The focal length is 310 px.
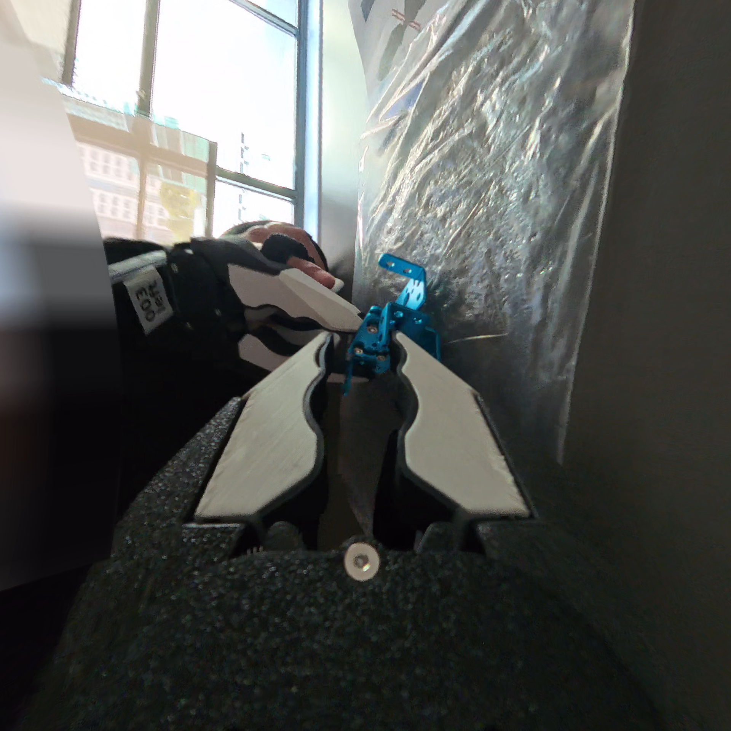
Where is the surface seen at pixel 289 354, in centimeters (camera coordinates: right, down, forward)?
(-5.1, -0.7, 20.6)

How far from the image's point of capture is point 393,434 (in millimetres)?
188

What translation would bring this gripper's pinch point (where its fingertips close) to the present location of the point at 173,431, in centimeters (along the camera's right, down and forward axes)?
(-16.3, 7.1, 11.0)

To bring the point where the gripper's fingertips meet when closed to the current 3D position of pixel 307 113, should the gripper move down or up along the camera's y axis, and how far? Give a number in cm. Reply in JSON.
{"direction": "up", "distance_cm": 170.4}

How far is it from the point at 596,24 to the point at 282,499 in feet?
0.564

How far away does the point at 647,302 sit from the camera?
0.280 ft

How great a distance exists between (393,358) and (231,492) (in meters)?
0.081

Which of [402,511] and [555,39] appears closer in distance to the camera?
[402,511]

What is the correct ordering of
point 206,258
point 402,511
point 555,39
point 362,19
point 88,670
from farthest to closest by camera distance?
point 362,19, point 206,258, point 555,39, point 402,511, point 88,670

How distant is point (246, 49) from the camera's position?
6.593 feet

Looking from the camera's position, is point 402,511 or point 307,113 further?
point 307,113

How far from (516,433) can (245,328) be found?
18.7cm

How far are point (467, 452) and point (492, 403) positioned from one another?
60mm

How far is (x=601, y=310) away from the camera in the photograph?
0.095 meters

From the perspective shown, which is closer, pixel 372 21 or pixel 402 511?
pixel 402 511

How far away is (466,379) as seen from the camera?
0.142m

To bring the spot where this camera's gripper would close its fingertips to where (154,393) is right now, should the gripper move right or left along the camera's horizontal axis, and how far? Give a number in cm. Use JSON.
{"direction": "left", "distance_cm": 17.5}

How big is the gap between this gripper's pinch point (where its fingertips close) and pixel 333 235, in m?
0.190

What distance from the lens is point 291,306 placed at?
0.587ft

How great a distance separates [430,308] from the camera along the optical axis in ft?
0.544

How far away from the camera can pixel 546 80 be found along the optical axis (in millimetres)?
115

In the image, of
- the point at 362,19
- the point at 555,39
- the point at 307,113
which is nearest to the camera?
the point at 555,39

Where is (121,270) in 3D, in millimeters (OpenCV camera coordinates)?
(-154, -60, 193)

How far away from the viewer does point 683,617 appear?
0.076 metres

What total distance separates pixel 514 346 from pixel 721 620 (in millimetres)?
87

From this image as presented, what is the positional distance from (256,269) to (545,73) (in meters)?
0.156

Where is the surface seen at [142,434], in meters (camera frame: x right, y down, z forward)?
(-0.178, 0.055, 0.246)
